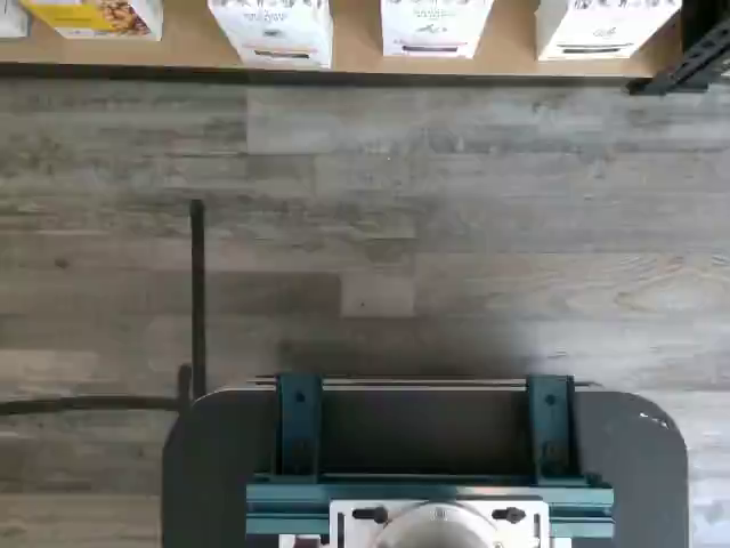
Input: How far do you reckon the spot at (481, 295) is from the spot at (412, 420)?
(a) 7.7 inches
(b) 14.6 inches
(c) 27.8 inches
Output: (b)
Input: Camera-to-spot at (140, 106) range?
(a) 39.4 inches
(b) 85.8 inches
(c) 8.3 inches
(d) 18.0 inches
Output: (a)
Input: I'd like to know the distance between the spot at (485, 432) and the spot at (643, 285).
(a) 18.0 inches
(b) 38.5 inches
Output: (a)
